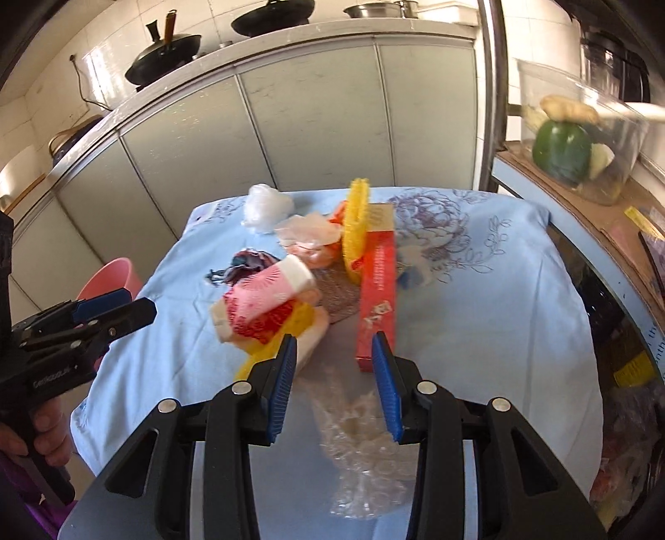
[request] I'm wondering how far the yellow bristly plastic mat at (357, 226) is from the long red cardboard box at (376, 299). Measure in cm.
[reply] about 5.2 centimeters
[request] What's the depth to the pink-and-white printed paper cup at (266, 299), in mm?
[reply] about 178 millimeters
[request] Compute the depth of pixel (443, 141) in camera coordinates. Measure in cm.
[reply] about 77.2 centimeters
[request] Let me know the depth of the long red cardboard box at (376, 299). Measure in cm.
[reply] about 17.2 centimeters
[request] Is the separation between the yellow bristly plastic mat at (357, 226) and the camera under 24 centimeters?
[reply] yes
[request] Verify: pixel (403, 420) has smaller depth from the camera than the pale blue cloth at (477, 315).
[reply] yes
